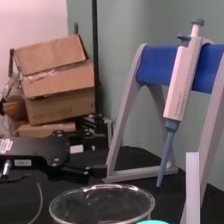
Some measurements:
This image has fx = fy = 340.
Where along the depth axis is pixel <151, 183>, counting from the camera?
67.0 centimetres
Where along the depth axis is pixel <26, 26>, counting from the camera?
260.1 centimetres
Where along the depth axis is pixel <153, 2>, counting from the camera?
134.6 centimetres
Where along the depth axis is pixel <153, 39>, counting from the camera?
137.9 centimetres
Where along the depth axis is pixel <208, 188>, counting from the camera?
62.8 centimetres
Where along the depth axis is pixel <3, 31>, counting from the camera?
256.9 centimetres
